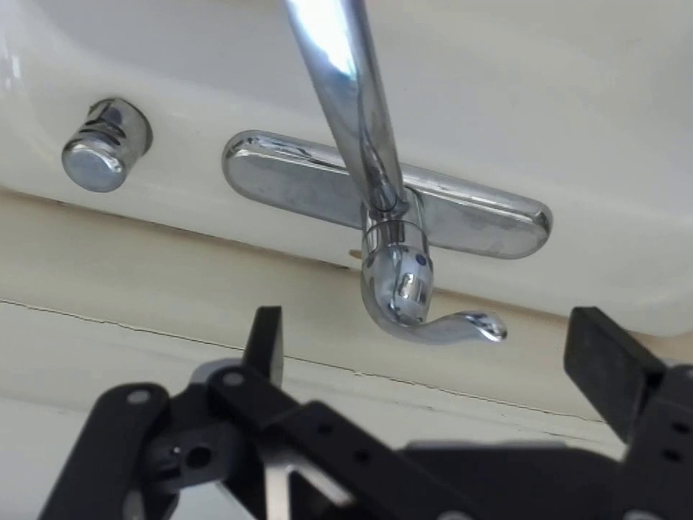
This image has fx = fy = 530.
Prompt: What depth would a depth sensor at the camera report for the cap near (x=107, y=148) (cm)? No need to be exact. Answer in JSON.
Response: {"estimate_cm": 34}

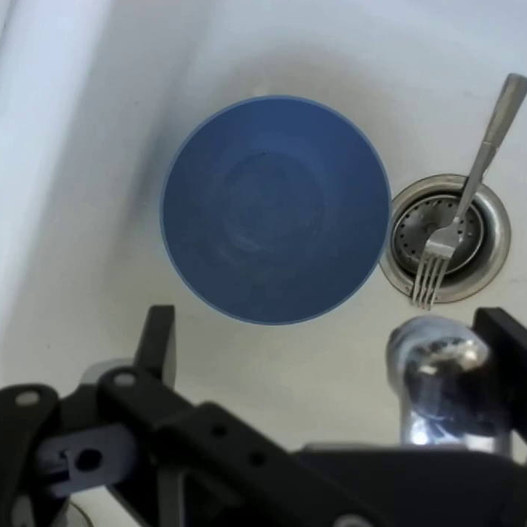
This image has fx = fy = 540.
Prompt: What depth would a depth sensor at the camera report for the blue bowl near (x=276, y=208) (cm)? No need to be exact. Answer in JSON.
Response: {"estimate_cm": 46}

